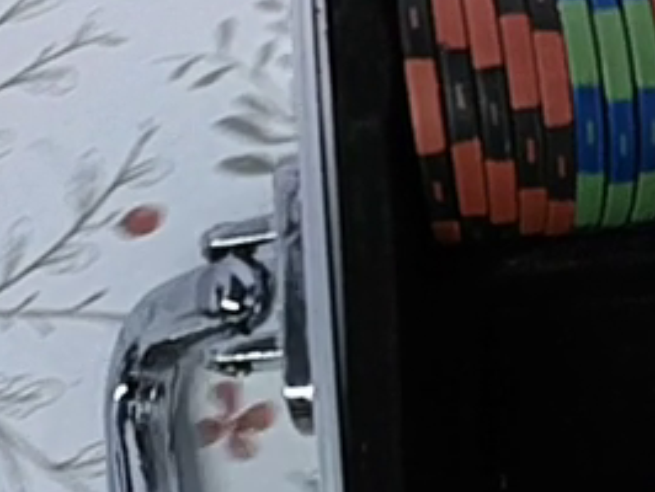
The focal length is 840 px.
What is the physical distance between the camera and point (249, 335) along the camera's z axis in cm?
11.5

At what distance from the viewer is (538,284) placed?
4.27 inches

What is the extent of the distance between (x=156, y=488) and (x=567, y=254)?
0.070 meters

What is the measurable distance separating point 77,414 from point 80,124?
0.053m

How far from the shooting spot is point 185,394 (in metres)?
0.130

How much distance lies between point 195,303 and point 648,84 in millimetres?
70

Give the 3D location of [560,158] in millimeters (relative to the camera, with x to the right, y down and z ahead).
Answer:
(25, -10, 90)

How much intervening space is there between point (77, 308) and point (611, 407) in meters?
0.088

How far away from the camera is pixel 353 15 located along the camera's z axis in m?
0.099

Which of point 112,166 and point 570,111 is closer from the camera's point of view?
point 570,111

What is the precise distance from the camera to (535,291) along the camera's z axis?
4.28 inches

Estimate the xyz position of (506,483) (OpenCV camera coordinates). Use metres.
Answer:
(0.023, 0.031, 0.105)

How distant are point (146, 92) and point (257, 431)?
65mm

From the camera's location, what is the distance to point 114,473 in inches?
4.82

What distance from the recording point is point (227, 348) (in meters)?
0.122

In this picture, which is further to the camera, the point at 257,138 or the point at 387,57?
the point at 257,138

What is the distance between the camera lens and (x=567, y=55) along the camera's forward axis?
0.087 meters

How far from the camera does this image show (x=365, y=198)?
0.092 meters

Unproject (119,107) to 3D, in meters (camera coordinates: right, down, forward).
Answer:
(-0.038, -0.026, 0.149)

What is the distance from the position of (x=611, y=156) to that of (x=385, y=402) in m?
0.037
